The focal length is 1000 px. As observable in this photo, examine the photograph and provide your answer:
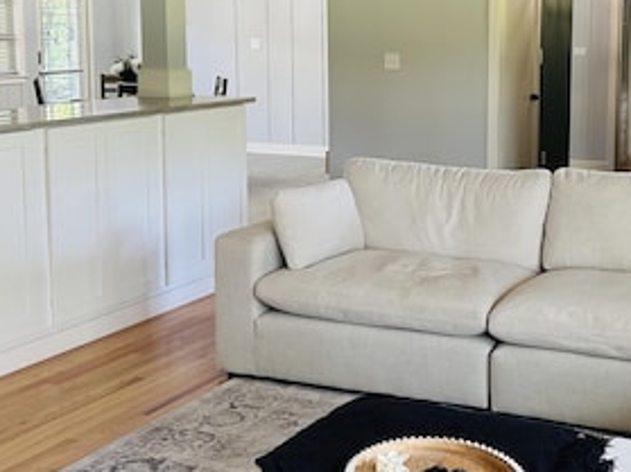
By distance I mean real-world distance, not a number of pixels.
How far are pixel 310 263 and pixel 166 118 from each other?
1.33m

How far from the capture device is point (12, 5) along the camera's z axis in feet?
35.4

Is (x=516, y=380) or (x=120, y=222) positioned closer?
(x=516, y=380)

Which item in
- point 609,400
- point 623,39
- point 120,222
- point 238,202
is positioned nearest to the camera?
point 609,400

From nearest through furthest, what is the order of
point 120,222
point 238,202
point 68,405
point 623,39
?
point 68,405, point 120,222, point 238,202, point 623,39

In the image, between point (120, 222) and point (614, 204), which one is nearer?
point (614, 204)

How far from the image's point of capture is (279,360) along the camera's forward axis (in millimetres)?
3986

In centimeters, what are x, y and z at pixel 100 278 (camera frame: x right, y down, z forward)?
(-95, 18, 471)

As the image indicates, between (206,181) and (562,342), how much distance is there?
2.48 meters

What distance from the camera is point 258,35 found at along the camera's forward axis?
1106cm

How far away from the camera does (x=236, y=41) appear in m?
11.2

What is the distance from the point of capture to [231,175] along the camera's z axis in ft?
18.2

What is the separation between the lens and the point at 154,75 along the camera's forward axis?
551 centimetres

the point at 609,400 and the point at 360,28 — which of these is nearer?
the point at 609,400

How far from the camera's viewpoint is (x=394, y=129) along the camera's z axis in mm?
7355

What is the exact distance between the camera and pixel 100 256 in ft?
15.4

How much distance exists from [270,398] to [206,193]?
171 cm

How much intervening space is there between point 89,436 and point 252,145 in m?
7.96

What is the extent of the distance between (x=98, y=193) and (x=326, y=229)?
112 centimetres

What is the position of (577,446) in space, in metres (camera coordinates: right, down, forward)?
(0.62, 0.50, 2.38)

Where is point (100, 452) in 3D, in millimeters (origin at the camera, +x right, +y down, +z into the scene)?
(-693, 704, 3518)

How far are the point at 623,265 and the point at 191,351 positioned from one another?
75.2 inches

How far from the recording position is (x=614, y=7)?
893cm
